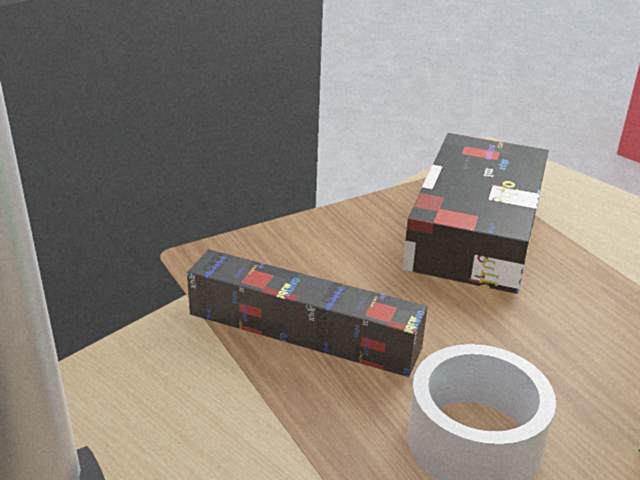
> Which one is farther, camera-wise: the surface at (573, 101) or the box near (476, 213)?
the surface at (573, 101)
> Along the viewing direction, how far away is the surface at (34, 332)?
approx. 13.4 inches
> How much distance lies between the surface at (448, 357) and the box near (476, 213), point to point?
approx. 7.5 inches
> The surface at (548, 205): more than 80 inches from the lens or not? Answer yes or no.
no
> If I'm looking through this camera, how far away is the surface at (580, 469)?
approx. 22.8 inches
